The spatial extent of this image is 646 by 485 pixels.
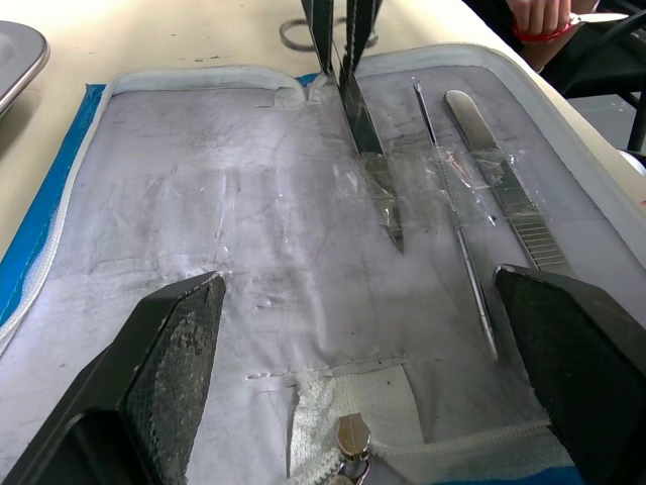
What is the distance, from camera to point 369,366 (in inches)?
3.75

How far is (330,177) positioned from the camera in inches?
5.40

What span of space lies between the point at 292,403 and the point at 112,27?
270 mm

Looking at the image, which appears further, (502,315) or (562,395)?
(502,315)

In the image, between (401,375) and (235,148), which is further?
(235,148)

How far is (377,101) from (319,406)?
123 millimetres

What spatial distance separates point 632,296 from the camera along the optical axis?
104mm

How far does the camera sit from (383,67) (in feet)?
0.573

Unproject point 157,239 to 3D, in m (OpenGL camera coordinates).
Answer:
(-0.051, 0.001, -0.121)

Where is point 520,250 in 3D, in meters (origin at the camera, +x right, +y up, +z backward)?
(0.056, -0.002, -0.112)

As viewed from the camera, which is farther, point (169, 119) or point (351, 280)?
point (169, 119)

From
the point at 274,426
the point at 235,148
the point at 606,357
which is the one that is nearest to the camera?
the point at 606,357

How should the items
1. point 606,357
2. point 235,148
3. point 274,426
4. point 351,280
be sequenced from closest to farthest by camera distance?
point 606,357, point 274,426, point 351,280, point 235,148

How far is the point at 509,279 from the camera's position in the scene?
0.092 meters

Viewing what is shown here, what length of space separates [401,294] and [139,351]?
6.7 cm

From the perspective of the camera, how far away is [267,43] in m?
0.222

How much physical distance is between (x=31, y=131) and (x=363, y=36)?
147 millimetres

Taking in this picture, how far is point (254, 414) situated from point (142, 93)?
0.145m

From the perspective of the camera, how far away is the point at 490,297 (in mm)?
103

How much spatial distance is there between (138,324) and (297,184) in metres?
0.080

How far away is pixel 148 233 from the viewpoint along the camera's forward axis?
122mm

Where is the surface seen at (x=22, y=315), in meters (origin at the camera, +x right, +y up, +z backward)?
(-0.078, -0.019, -0.102)

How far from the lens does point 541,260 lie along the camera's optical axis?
110mm
